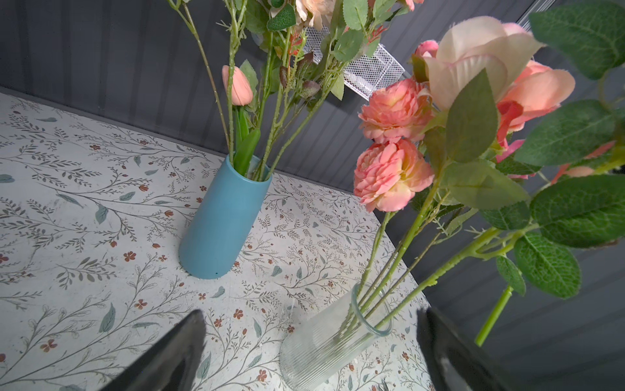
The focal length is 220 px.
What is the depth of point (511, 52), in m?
0.145
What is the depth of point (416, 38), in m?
0.644
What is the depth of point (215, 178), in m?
0.311
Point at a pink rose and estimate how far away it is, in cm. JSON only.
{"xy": [394, 173], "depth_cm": 19.9}
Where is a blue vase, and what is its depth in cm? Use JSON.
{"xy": [213, 240], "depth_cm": 34.0}
